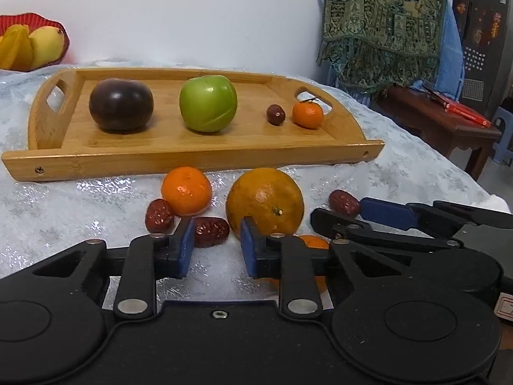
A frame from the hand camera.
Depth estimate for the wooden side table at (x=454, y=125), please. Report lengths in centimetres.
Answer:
roughly 53.8 centimetres
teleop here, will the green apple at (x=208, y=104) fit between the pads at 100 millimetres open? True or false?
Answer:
true
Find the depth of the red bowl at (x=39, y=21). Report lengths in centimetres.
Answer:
roughly 51.7 centimetres
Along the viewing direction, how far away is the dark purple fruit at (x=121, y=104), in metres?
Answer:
roughly 0.256 metres
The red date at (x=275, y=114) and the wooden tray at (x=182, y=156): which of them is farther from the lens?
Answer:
the red date
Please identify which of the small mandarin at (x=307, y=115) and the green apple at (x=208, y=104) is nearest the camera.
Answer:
the green apple
